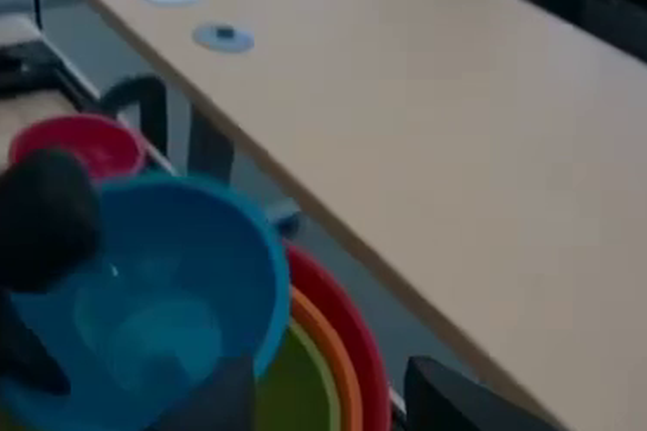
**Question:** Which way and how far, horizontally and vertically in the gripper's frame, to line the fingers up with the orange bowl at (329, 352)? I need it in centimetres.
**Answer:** Move 2.5 cm right and 10.3 cm down.

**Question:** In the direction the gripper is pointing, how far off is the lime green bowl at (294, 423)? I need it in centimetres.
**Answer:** It's 17.9 cm.

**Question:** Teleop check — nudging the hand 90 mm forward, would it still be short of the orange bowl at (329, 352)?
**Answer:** yes

